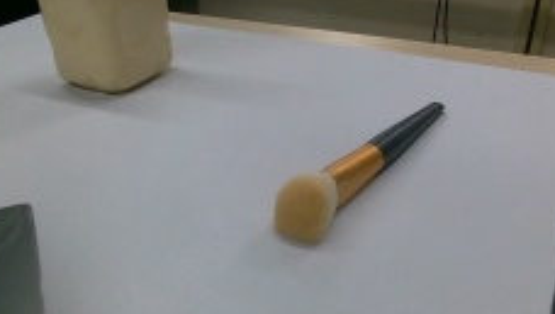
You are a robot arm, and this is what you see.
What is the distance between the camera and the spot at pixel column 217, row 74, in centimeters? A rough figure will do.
It's roughly 46 centimeters from the lens.
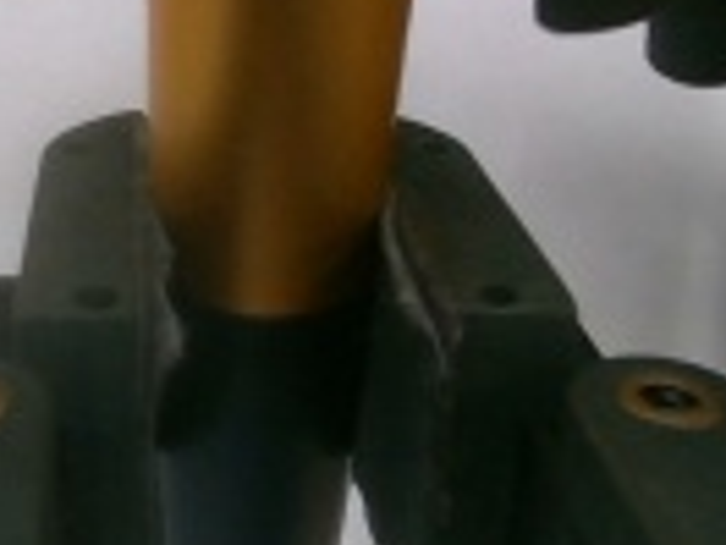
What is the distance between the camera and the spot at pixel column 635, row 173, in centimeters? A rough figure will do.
It's roughly 40 centimeters from the lens.
